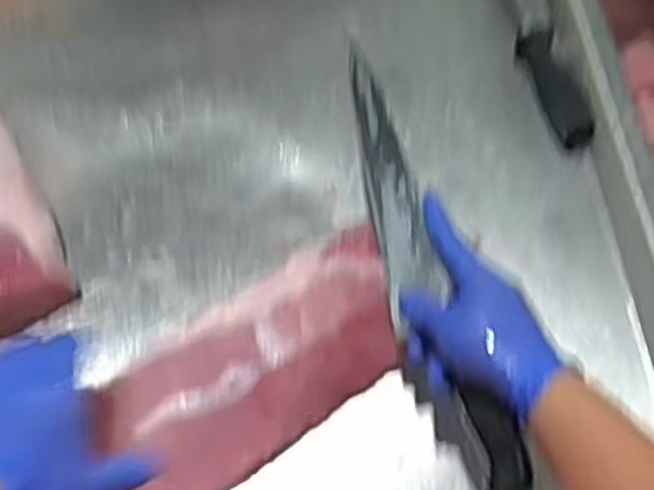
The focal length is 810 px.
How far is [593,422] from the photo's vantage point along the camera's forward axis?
46.5cm

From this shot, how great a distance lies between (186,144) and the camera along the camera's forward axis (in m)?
0.745

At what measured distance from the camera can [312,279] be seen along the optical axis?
0.617 meters

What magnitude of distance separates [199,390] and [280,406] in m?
0.059

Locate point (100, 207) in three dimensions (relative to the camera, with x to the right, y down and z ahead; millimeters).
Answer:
(-202, -34, 718)

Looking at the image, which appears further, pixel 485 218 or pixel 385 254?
pixel 485 218

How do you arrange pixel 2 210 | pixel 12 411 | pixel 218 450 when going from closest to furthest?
pixel 12 411, pixel 218 450, pixel 2 210

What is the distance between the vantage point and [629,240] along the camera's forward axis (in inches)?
26.85

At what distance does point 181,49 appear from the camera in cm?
78.9

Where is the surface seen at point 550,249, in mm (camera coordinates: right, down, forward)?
(191, 4, 697)

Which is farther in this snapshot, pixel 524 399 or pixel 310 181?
pixel 310 181

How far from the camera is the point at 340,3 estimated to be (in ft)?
2.697

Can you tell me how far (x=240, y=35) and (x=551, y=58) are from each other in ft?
0.987

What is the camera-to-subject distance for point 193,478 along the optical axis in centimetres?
56.9

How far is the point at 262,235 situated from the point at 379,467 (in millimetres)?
217

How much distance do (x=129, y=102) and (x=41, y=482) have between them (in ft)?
1.338

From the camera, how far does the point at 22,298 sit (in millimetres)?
636

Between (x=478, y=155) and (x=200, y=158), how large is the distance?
0.252 m

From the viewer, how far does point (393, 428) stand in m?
0.635

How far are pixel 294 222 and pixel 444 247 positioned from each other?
0.616 feet

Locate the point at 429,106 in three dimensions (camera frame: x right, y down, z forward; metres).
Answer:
(0.097, -0.131, 0.767)

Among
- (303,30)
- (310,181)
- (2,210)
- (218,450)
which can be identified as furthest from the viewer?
(303,30)

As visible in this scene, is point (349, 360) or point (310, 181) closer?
point (349, 360)
